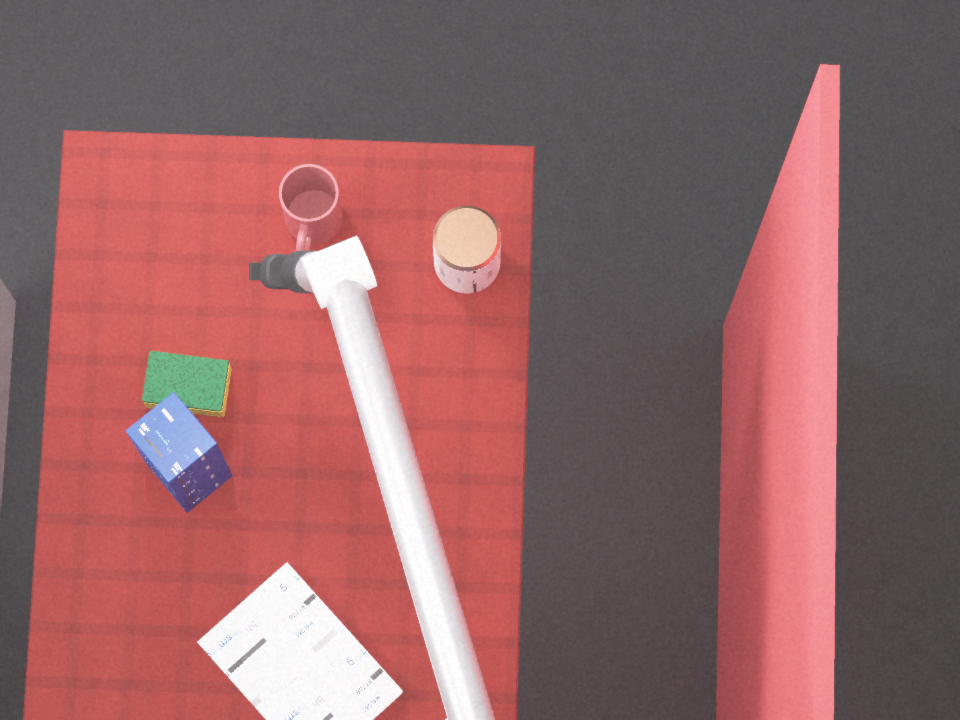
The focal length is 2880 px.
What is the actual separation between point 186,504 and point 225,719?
0.24 m

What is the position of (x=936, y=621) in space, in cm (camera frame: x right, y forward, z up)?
(64.3, 406.2, -36.8)

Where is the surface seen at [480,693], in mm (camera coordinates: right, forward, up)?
(0, 2741, -317)

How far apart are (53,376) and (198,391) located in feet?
0.56

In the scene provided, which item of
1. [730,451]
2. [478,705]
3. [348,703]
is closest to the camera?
[478,705]

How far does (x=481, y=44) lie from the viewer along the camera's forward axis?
424.1 cm

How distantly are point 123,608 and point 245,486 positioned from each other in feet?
0.62

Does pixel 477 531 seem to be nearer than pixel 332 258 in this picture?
No

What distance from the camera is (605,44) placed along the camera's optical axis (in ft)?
13.92

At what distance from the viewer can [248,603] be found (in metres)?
3.13

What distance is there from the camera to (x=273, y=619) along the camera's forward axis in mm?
3130

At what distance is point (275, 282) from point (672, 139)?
4.340 ft

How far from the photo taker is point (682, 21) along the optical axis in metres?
4.25

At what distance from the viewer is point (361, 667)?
311.9 cm

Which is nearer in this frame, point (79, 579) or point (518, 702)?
point (79, 579)

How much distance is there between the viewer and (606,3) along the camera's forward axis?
425.5cm

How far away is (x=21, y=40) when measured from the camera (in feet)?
13.92
